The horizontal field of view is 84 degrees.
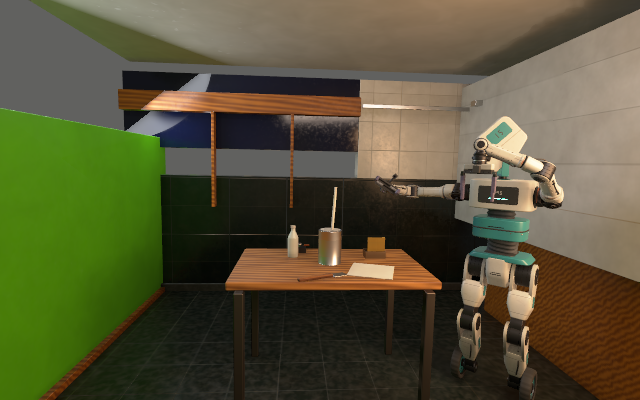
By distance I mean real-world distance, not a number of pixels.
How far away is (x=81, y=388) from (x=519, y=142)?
2.902 m

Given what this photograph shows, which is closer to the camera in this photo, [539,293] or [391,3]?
[391,3]

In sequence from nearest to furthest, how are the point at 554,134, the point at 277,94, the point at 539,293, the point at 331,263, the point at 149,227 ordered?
1. the point at 331,263
2. the point at 554,134
3. the point at 539,293
4. the point at 149,227
5. the point at 277,94

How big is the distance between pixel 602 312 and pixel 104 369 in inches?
123.11

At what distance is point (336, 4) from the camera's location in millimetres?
2252

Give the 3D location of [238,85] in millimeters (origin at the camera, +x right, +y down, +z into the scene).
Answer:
(-833, -1170, 3613)

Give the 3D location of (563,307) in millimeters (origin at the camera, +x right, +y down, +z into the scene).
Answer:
(1656, 731, 2404)

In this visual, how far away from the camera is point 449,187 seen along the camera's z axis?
7.123ft

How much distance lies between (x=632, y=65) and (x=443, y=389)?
6.887 feet

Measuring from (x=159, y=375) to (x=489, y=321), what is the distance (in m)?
2.692

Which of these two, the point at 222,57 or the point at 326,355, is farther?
the point at 222,57

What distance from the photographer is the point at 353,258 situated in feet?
7.309

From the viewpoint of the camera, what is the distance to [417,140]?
3799 millimetres

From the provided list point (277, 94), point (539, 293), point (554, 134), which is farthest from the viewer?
point (277, 94)

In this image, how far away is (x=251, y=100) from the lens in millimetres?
3541

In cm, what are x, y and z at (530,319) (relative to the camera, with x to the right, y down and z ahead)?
(163.0, 92.5, 273.8)

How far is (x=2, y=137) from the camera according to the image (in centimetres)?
167.8

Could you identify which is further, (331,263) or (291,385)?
(291,385)

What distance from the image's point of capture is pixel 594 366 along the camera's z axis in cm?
215.1

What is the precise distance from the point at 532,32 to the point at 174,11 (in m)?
2.595

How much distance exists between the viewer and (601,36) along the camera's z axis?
2.053 m

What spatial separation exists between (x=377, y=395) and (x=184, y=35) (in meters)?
2.988

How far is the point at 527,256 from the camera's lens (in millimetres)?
2016
